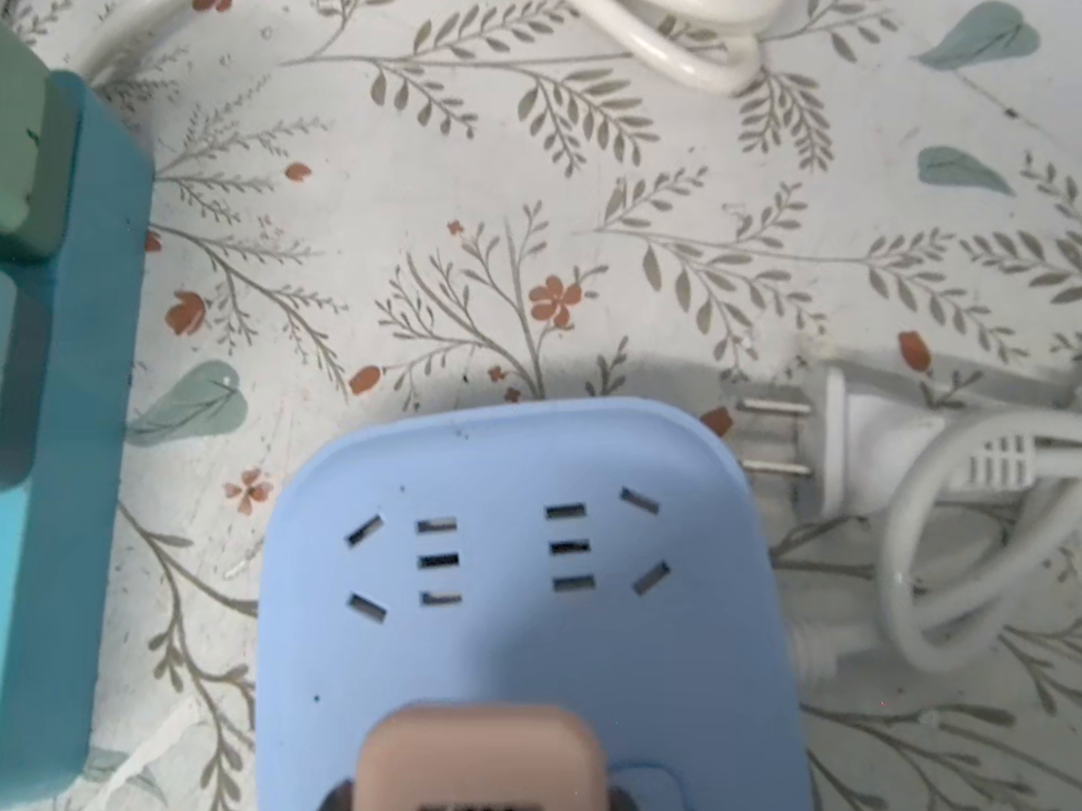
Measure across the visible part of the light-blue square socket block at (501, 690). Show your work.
True size: about 9.7 cm
Opposite edges: (260, 690), (794, 690)
Size in pixels = 794 - 260 = 534 px
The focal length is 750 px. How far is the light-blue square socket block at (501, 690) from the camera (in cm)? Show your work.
Distance from the camera = focal length * true size / size in pixels = 750 * 9.7 / 534 = 13.6 cm
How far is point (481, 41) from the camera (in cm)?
21.4
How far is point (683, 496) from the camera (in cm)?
14.2
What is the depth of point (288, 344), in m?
0.192
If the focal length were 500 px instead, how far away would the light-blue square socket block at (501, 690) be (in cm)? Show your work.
Distance from the camera = focal length * true size / size in pixels = 500 * 9.7 / 534 = 9.1 cm
